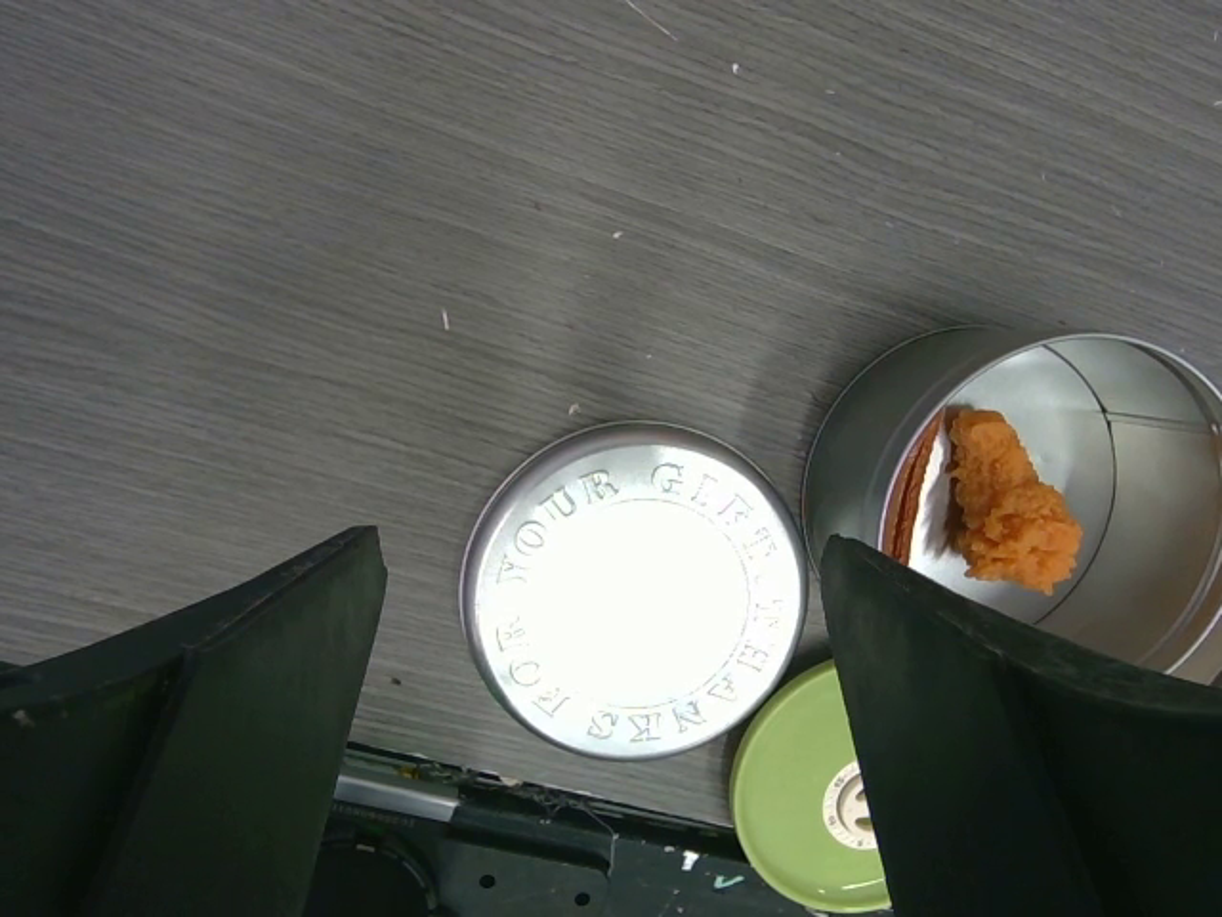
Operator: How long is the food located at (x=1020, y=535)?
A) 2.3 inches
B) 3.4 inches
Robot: A
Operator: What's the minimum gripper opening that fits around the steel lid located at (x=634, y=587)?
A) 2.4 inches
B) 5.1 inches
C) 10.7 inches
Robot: B
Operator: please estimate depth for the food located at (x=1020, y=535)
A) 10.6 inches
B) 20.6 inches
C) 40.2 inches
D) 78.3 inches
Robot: A
